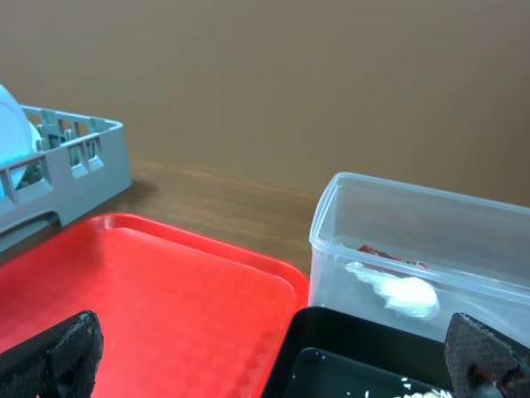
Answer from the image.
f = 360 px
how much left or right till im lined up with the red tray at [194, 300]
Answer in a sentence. Centering the tool tip on the red tray at [194, 300] calls for a sideways translation of 3.2 in left.
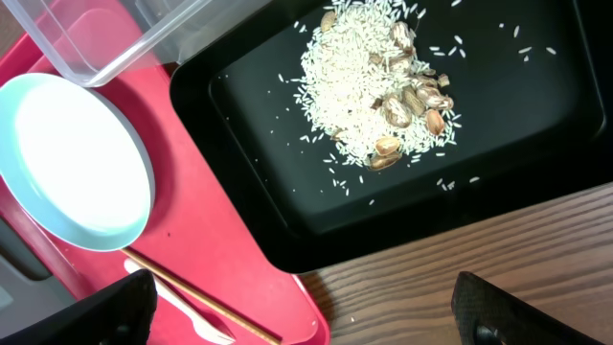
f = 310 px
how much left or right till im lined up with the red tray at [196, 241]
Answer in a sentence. Centering the tool tip on the red tray at [196, 241] calls for a sideways translation of 4.4 in left.
